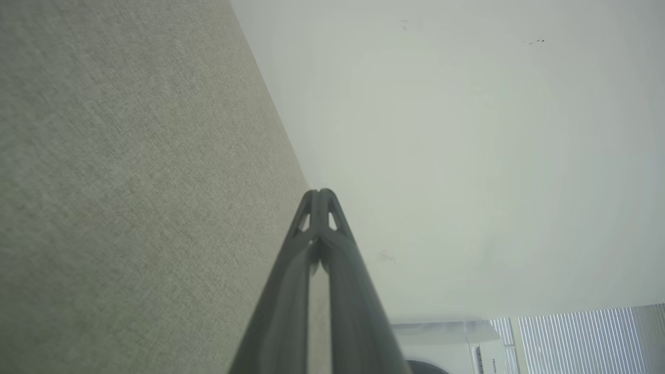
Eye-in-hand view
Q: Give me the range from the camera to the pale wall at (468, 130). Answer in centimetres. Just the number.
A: 63.7
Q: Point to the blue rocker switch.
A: Can't see any blue rocker switch
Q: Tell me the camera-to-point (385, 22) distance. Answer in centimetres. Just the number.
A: 51.0
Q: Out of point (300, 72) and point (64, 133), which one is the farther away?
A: point (300, 72)
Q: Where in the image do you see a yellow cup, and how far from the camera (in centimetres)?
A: Not found
